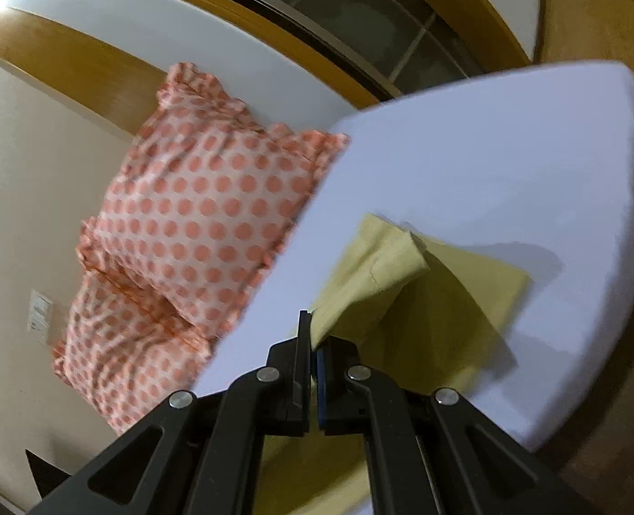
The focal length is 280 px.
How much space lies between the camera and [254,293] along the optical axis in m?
0.45

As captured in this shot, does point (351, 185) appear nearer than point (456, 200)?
No

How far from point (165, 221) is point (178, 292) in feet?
0.42

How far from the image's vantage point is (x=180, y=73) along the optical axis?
486mm

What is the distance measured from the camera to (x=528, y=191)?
5.08 inches

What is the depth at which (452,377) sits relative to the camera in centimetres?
12.3

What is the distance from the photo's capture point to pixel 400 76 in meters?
1.03

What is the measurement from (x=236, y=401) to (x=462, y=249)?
149mm

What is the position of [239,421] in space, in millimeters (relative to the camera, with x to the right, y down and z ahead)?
(-19, 40, 58)

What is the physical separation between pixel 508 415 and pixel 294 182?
16.76 inches

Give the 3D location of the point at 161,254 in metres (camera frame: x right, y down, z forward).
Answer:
(-0.271, -0.003, 0.438)

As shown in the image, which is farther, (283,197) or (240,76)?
(240,76)

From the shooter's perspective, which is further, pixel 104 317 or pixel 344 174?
pixel 104 317

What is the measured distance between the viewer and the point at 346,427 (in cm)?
6.7

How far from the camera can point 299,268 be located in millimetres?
352

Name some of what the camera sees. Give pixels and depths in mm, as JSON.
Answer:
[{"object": "white-sheeted bed", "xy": [473, 155], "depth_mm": 184}]

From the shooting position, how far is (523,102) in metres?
0.15

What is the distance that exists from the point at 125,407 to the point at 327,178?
696 mm
